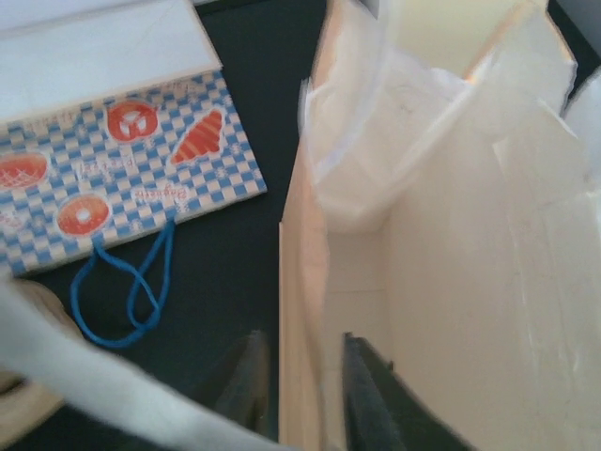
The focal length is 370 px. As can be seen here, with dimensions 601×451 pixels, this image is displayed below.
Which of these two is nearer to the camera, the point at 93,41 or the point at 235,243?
the point at 235,243

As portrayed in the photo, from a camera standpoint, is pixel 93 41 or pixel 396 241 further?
pixel 93 41

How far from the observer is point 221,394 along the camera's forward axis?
0.203 ft

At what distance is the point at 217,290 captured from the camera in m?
0.351

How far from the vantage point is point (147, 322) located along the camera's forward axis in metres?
0.330

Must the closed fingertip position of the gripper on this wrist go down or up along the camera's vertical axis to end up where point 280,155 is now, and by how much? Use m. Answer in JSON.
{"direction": "up", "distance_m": 0.111}

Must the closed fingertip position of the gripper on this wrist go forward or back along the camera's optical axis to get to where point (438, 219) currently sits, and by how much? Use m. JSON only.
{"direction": "forward", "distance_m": 0.141}

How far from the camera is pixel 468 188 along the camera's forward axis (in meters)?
0.200

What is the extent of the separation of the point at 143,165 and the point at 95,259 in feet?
0.336

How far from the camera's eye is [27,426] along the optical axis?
0.255 metres

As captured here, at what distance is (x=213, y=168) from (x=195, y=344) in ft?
0.562

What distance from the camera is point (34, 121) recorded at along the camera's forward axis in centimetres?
37.0

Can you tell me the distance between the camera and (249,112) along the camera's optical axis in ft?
1.348

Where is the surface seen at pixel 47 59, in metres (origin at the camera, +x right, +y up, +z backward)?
(-0.270, 0.178, -0.386)

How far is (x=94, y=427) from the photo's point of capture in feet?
1.012

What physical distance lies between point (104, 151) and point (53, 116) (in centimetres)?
6.8

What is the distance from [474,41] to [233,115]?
30.2 centimetres

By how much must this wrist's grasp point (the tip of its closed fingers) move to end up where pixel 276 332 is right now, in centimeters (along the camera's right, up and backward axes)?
(-2.4, -6.4, -24.7)

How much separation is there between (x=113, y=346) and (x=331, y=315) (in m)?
0.196

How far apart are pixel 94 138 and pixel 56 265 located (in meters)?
0.132

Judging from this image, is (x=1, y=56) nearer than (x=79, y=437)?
No

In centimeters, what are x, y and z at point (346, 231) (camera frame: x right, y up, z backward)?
(4.4, -0.4, -36.8)

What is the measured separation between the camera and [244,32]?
44.4 cm

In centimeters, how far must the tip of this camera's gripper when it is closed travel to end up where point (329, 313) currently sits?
26.3

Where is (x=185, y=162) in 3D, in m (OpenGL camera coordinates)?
(-0.119, 0.067, -0.375)
